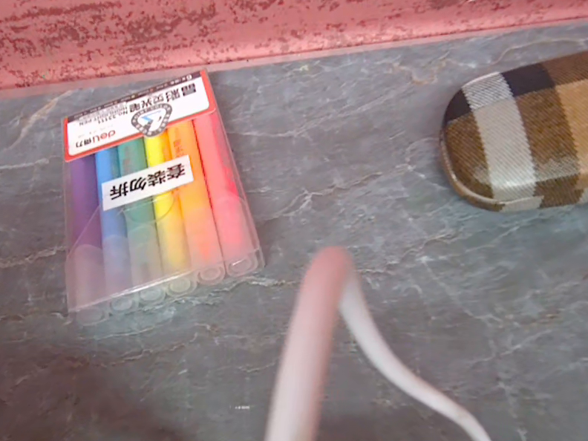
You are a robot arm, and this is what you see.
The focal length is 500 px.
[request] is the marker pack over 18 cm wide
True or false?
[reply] False
